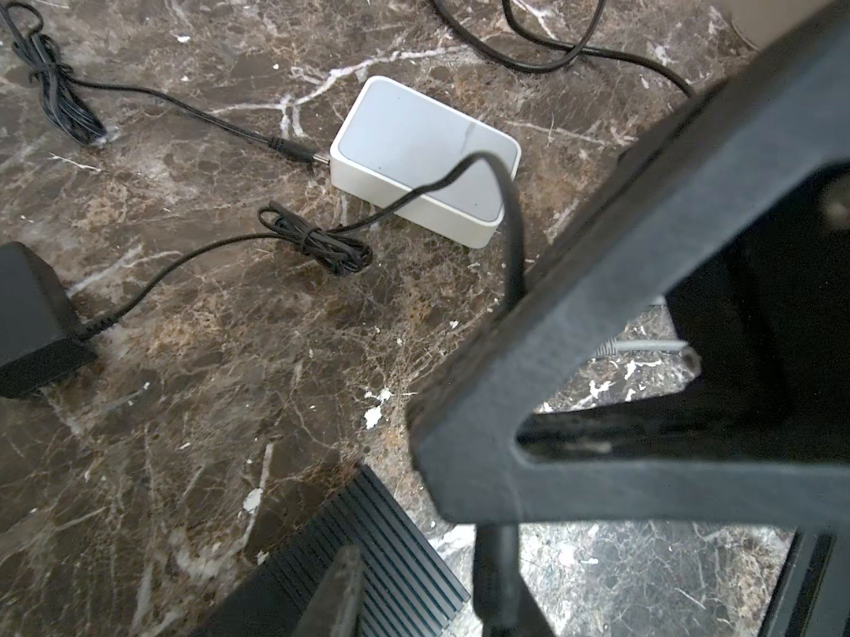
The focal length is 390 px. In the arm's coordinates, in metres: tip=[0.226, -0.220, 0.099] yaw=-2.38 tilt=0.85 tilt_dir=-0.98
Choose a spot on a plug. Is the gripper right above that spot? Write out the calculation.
Plug: at (495, 570)
Spot straight below the gripper: (385, 544)
Offset right in the image ~ 0.009 m
Offset up in the image ~ 0.004 m
Image right, in the arm's axes = (cos(yaw), sin(yaw)) = (cos(-2.38), sin(-2.38)) = (-0.724, -0.690)
Image up, in the arm's axes = (-sin(yaw), cos(yaw)) = (0.690, -0.724)
Move = offset right * image right + offset up * image up = 0.009 * (-0.724, -0.690) + 0.004 * (0.690, -0.724) = (-0.004, -0.009) m
Goal = tip + move = (0.226, -0.220) + (-0.004, -0.009) = (0.222, -0.229) m
Length of the move = sqrt((-0.004)**2 + (-0.009)**2) = 0.010 m
Lined up (within 0.02 m)? 0.010 < 0.02, so yes
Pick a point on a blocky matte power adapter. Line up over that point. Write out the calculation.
Blocky matte power adapter: at (4, 318)
Spot straight below the gripper: (385, 544)
Offset right in the image ~ -0.154 m
Offset up in the image ~ 0.079 m
Image right, in the arm's axes = (cos(yaw), sin(yaw)) = (cos(-2.38), sin(-2.38)) = (-0.724, -0.690)
Image up, in the arm's axes = (-sin(yaw), cos(yaw)) = (0.690, -0.724)
Move = offset right * image right + offset up * image up = -0.154 * (-0.724, -0.690) + 0.079 * (0.690, -0.724) = (0.166, 0.049) m
Goal = tip + move = (0.226, -0.220) + (0.166, 0.049) = (0.392, -0.171) m
Length of the move = sqrt(0.166**2 + 0.049**2) = 0.173 m
Lined up before the move (within 0.02 m)? 0.173 >= 0.02, so no
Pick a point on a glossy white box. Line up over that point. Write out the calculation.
Glossy white box: at (424, 162)
Spot straight below the gripper: (385, 544)
Offset right in the image ~ 0.017 m
Offset up in the image ~ 0.188 m
Image right, in the arm's axes = (cos(yaw), sin(yaw)) = (cos(-2.38), sin(-2.38)) = (-0.724, -0.690)
Image up, in the arm's axes = (-sin(yaw), cos(yaw)) = (0.690, -0.724)
Move = offset right * image right + offset up * image up = 0.017 * (-0.724, -0.690) + 0.188 * (0.690, -0.724) = (0.117, -0.148) m
Goal = tip + move = (0.226, -0.220) + (0.117, -0.148) = (0.343, -0.368) m
Length of the move = sqrt(0.117**2 + (-0.148)**2) = 0.189 m
Lined up before the move (within 0.02 m)? 0.189 >= 0.02, so no
